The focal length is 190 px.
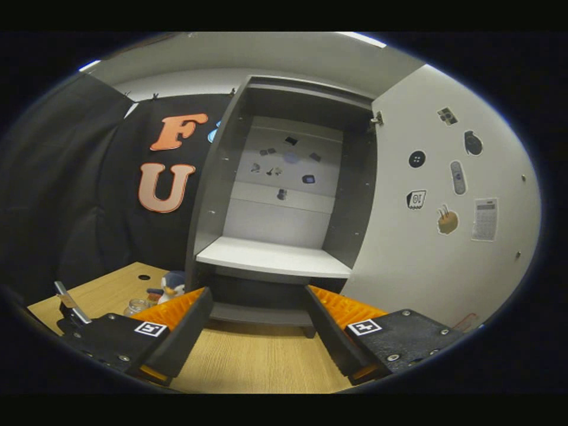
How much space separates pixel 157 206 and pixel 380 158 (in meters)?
1.07

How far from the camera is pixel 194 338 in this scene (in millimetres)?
79

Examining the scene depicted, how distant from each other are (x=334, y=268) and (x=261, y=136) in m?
0.67

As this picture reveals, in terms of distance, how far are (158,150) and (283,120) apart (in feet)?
2.46

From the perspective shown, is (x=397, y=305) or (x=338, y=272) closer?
(x=397, y=305)

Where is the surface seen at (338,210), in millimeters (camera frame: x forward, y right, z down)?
(715, 212, -12)

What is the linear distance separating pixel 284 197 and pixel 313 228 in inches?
7.57

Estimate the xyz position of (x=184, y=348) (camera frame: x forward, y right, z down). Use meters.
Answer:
(0.063, -0.048, 0.081)

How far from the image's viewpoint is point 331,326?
0.08 m

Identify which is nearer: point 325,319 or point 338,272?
point 325,319

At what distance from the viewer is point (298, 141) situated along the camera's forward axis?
0.79m

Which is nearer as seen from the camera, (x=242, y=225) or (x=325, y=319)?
(x=325, y=319)

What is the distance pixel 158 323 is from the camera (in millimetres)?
68

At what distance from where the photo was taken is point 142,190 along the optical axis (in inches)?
34.48

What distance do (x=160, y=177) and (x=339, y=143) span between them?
3.230ft

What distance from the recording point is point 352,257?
1.640 feet

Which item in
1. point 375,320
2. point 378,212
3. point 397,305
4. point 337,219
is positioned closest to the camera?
point 375,320

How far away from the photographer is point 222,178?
52.9 centimetres

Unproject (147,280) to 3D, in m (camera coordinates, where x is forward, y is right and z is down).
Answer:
(0.633, -0.603, 0.347)

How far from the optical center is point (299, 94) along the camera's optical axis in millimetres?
514

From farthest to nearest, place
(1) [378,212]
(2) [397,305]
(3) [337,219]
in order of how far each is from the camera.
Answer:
1. (3) [337,219]
2. (1) [378,212]
3. (2) [397,305]

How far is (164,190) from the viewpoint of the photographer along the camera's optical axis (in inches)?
35.29

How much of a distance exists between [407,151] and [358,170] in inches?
10.80
